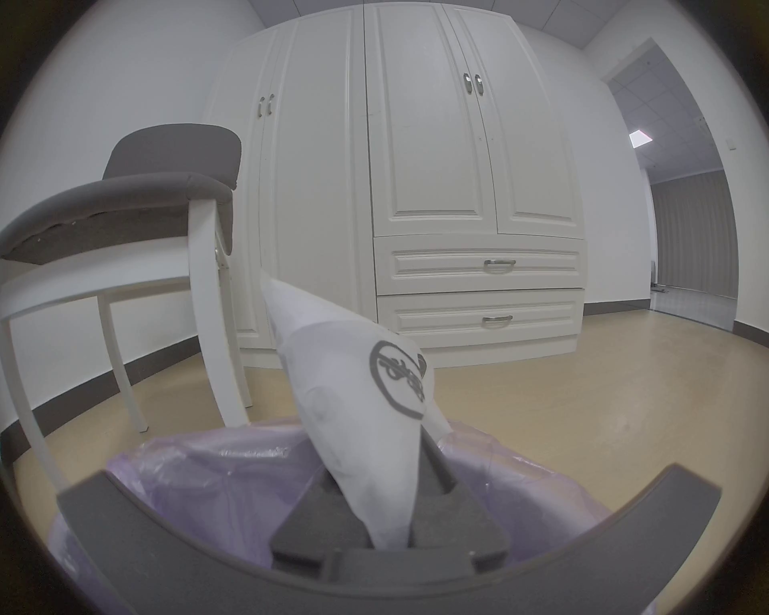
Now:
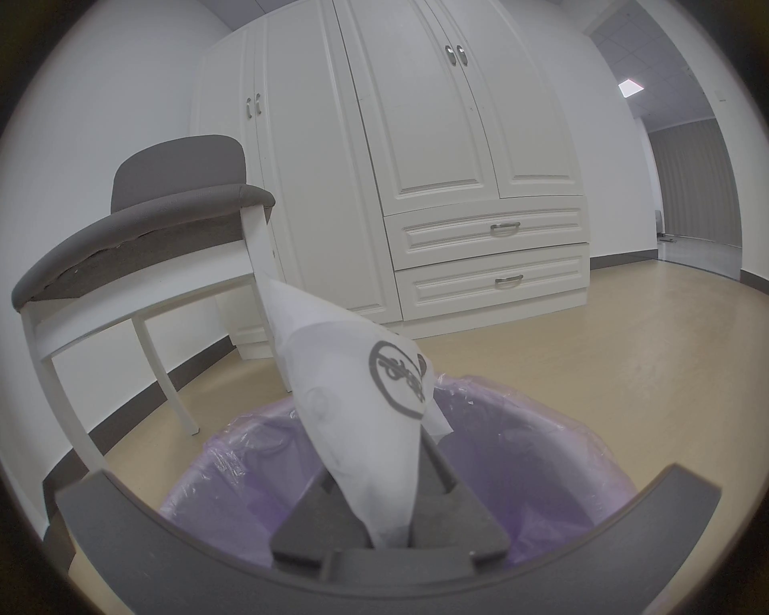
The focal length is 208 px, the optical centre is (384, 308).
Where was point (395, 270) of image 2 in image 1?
[378, 295]
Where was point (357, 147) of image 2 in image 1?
[357, 162]
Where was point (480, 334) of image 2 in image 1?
[460, 374]
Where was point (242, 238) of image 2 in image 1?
[186, 234]
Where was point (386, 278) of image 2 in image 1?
[367, 302]
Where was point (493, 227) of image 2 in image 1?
[487, 262]
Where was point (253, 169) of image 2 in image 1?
[252, 169]
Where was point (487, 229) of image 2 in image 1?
[480, 263]
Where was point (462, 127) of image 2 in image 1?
[468, 156]
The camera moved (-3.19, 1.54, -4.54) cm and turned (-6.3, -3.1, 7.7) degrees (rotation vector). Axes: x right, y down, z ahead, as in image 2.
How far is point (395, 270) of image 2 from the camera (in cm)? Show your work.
Match in image 1: (378, 295)
Lens distortion: small
With the camera's turn undone = (378, 295) rotated by (6.3, 3.1, -7.7) degrees = (386, 272)
Shift in x = 386 - 395 = -9 px, too small to triangulate
Depth by eye ~ 69.0 cm
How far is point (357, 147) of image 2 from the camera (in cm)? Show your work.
Match in image 1: (357, 162)
Lens distortion: too large to triangulate
Depth by eye ~ 57.7 cm
